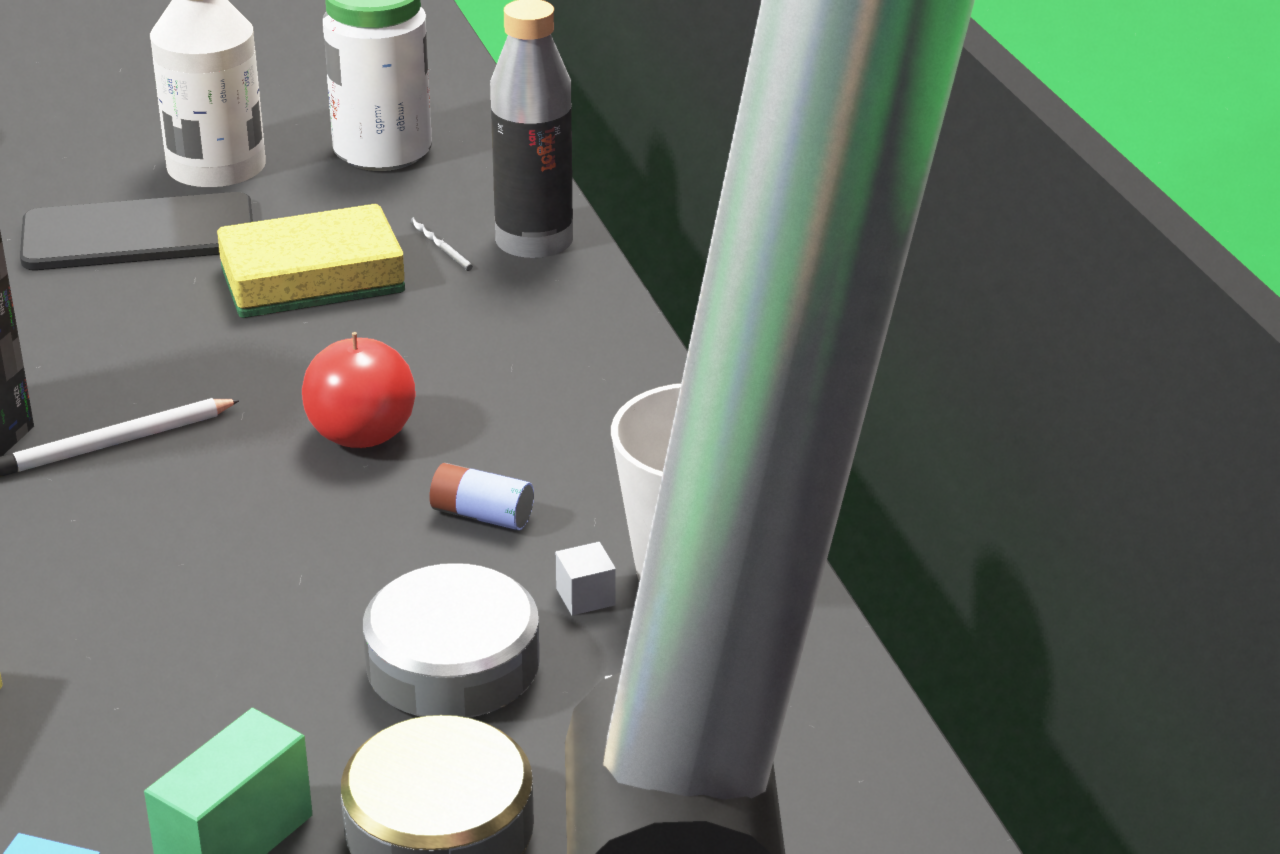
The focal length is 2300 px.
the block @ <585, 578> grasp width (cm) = 3
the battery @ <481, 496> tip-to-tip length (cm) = 5
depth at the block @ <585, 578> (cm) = 116
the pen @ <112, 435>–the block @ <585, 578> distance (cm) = 30
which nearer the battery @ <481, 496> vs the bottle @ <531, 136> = battery
